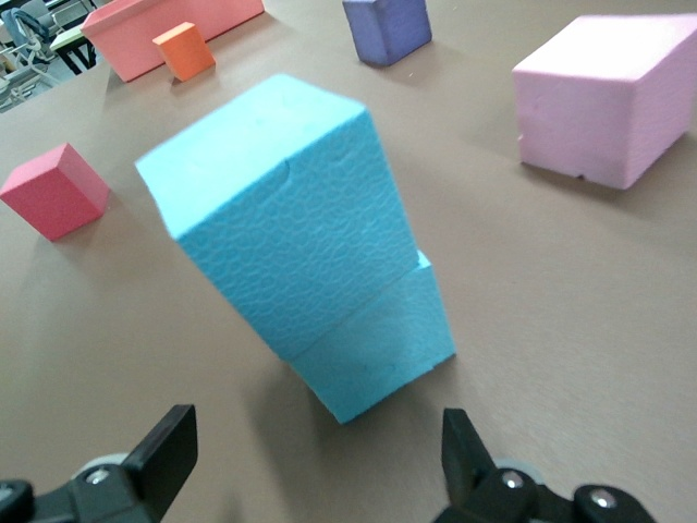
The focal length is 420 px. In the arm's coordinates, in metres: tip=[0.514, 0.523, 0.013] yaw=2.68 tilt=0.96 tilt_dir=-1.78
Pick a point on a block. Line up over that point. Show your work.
Block: at (54, 190)
Spot straight below the gripper: (323, 416)
Error right in the image ≈ -0.270 m
Error up in the image ≈ 0.256 m
Image right, in the arm's axes = (cos(yaw), sin(yaw)) = (cos(2.68), sin(2.68)) = (-0.895, 0.445)
Image up, in the arm's axes = (-sin(yaw), cos(yaw)) = (-0.445, -0.895)
Move = error right × image right + error up × image up = -0.270 × (-0.895, 0.445) + 0.256 × (-0.445, -0.895) = (0.128, -0.349) m
Target = tip + move = (0.514, 0.523) + (0.128, -0.349) = (0.642, 0.174) m
Length of the move = √(0.128² + (-0.349)²) = 0.372 m
Lined up before the move (within 0.02 m)? 0.372 ≥ 0.02, so no
